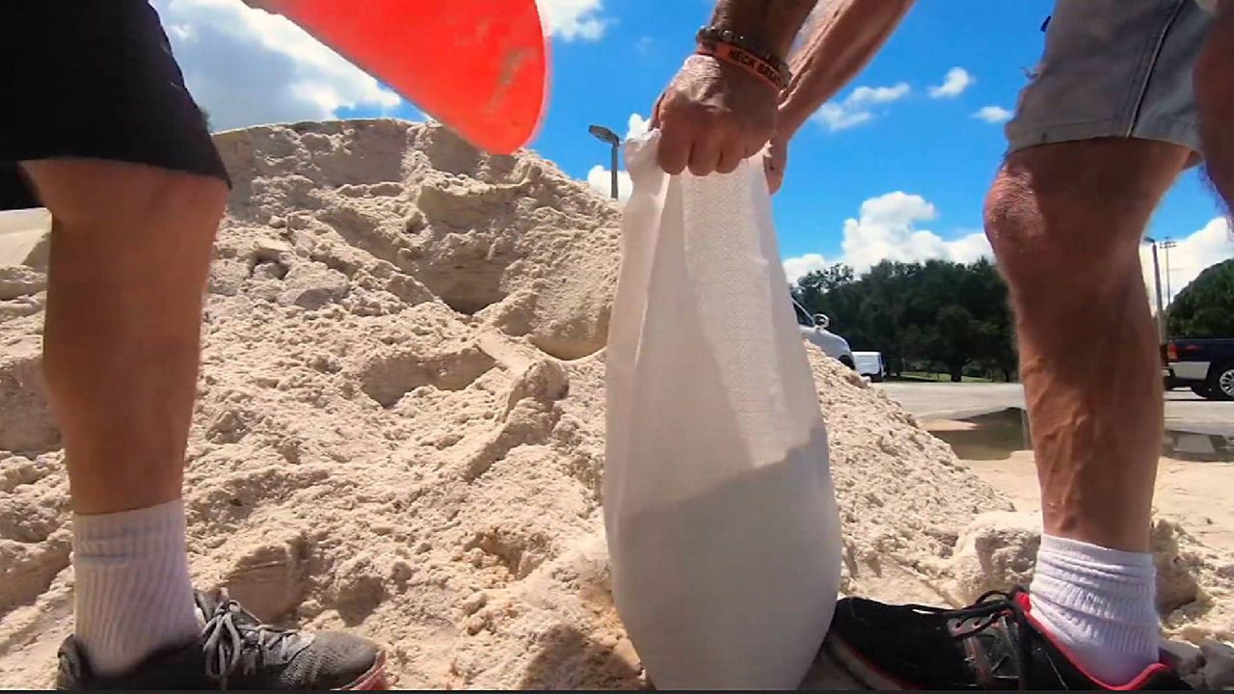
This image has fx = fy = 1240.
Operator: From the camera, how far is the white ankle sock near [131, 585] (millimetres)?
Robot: Roughly 1007 millimetres.
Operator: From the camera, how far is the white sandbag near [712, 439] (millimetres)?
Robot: Roughly 1050 millimetres.
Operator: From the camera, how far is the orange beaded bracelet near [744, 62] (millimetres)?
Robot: Roughly 985 millimetres.
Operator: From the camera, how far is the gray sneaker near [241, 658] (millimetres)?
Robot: Roughly 1042 millimetres.
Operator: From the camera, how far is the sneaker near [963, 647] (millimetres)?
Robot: Roughly 1097 millimetres.
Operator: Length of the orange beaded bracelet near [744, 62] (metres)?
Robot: It comes to about 0.078 metres.
